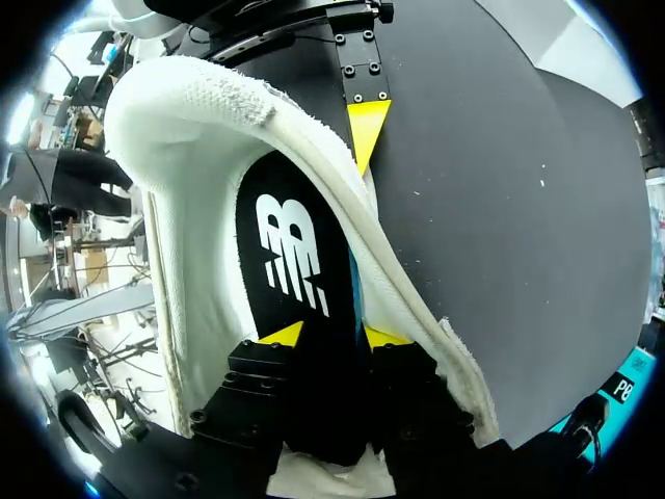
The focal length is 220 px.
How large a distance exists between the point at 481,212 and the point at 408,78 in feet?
0.34

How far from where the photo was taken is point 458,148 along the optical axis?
0.11m

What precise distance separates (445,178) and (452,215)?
0.02 metres

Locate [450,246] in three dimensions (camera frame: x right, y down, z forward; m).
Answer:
(0.067, 0.001, 0.116)

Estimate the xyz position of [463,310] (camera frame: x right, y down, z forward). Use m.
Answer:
(0.080, 0.040, 0.115)

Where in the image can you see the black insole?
[292,251]

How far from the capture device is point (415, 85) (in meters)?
0.11

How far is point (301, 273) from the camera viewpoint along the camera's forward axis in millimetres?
110

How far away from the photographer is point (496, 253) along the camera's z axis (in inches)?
4.28

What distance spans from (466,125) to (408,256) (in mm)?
94

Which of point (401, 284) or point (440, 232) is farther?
point (440, 232)

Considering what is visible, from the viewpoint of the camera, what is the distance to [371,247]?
7.4cm

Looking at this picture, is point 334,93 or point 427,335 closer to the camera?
point 427,335

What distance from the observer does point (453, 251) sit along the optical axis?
0.12m

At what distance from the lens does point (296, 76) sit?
5.09 inches

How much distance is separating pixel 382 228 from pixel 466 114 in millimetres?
98

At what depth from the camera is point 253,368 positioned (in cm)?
7.0
